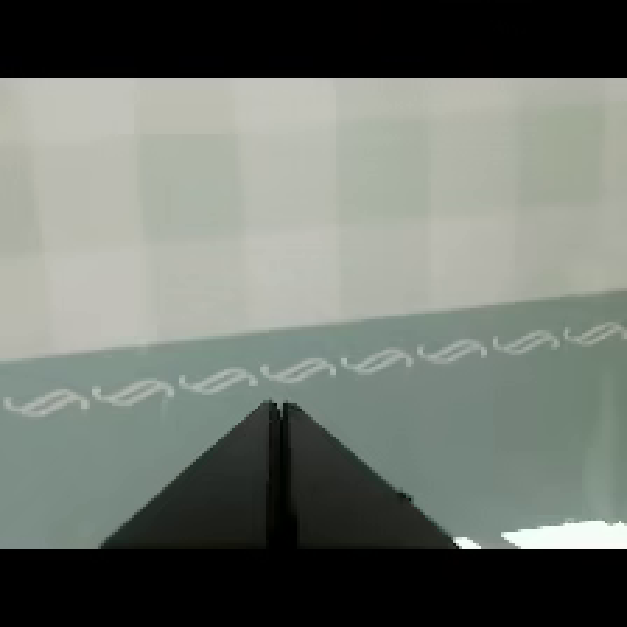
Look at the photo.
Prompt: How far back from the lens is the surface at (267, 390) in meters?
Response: About 0.289 m

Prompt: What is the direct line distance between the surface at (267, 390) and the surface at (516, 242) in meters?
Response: About 0.127 m

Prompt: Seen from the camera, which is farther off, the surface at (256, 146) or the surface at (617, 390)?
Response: The surface at (617, 390)

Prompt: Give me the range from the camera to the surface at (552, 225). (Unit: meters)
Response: About 0.296 m

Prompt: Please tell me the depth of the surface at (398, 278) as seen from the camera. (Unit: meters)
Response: About 0.289 m

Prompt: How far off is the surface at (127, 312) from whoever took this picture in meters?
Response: About 0.272 m

